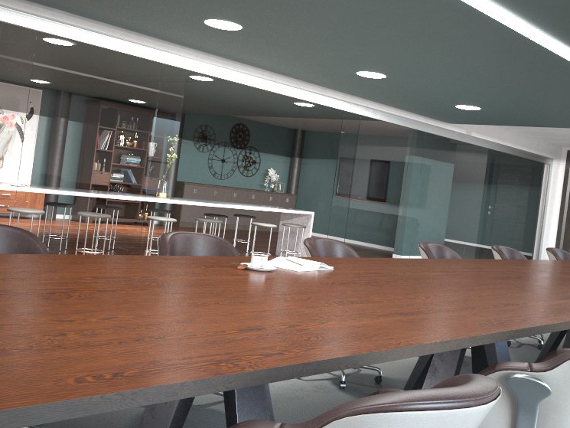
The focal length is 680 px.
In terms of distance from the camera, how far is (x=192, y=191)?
41.2 ft

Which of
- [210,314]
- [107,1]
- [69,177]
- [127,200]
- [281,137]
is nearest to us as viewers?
[210,314]

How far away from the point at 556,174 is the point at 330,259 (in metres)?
8.40

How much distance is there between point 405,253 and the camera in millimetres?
8116

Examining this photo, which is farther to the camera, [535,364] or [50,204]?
[50,204]

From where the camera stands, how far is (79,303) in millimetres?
1714

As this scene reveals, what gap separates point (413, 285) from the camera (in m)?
2.84

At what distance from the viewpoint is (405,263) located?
3.75 m

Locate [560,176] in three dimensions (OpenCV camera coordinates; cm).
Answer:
(444, -60, 1074)

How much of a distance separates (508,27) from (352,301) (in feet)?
6.69

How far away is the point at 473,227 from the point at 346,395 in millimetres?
6074

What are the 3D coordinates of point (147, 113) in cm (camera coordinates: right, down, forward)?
(-108, -79, 537)

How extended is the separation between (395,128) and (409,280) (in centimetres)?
492

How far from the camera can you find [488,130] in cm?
899

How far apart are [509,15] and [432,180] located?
516 centimetres

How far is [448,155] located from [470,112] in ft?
5.29

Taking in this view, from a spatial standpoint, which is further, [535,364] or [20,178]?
[20,178]

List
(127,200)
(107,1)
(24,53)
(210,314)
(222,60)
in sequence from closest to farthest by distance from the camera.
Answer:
(210,314)
(107,1)
(24,53)
(127,200)
(222,60)

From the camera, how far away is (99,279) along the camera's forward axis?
2.09m

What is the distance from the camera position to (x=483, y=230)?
939 cm

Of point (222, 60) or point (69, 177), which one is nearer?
point (69, 177)

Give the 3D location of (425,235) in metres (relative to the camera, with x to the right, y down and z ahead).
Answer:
(1.75, 0.27, 8.38)

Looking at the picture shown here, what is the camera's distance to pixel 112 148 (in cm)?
519
